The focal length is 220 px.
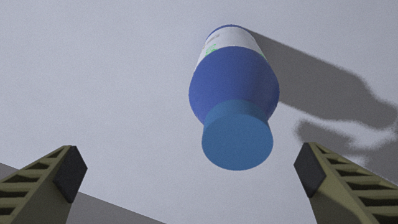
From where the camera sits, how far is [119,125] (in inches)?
11.18

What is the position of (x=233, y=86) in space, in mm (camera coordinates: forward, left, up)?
(105, -17, 12)

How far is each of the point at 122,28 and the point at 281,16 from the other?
155 millimetres

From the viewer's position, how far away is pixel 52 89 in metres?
0.267

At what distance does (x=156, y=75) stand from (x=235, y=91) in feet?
0.521

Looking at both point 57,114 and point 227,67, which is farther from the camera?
point 57,114

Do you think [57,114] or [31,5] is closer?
[31,5]

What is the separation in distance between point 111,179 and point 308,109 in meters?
0.295

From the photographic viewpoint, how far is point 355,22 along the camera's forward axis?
0.199 m

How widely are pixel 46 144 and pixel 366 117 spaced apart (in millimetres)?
415

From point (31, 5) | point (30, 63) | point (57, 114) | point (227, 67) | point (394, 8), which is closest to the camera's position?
point (227, 67)

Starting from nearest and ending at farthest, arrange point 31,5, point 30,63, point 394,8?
point 394,8, point 31,5, point 30,63

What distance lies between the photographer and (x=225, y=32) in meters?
0.177

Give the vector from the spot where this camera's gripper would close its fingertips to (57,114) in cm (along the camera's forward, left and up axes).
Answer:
(17.6, 18.2, 1.9)

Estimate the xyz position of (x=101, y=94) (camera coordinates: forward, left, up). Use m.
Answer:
(0.264, 0.117, 0.021)

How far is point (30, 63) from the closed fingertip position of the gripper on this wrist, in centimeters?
25.2

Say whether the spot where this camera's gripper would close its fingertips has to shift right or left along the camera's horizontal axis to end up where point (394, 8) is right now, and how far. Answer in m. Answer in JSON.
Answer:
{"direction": "right", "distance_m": 0.175}

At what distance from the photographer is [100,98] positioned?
0.875 feet

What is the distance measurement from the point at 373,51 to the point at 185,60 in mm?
183

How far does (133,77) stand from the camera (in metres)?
0.249

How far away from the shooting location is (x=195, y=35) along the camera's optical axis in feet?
0.719

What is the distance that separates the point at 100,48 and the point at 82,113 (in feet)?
0.311

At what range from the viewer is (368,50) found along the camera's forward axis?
0.689ft

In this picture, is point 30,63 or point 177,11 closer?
point 177,11

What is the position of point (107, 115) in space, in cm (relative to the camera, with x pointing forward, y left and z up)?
(27.8, 11.7, -0.4)

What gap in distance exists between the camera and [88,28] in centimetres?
22.6
